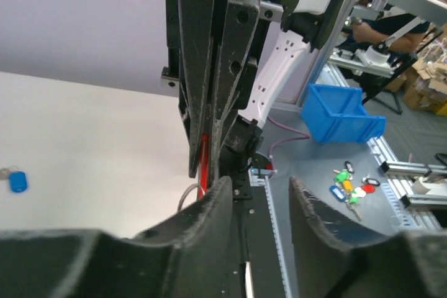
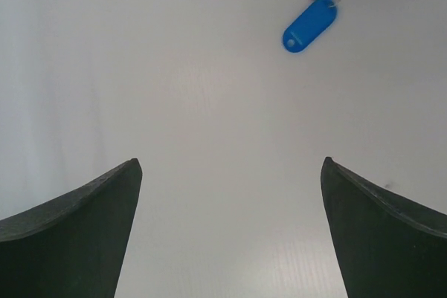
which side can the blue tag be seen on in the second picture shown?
Right.
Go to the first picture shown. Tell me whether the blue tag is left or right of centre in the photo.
Left.
